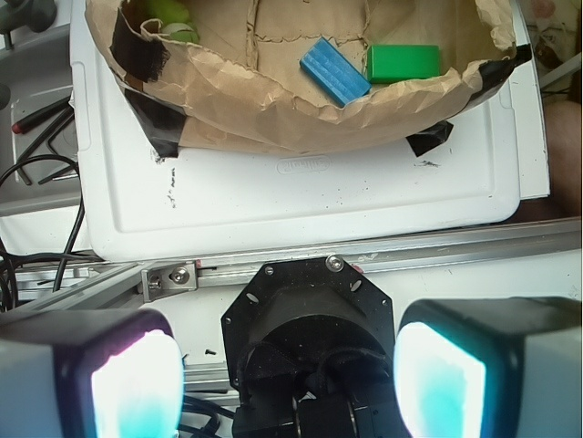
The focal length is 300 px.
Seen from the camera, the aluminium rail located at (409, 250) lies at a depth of 11 in.
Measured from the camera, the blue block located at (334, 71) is 11 in away.
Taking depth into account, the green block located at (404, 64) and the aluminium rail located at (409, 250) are 7 in apart.
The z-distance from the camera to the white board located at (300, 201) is 11 in.
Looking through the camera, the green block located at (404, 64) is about 10 in away.
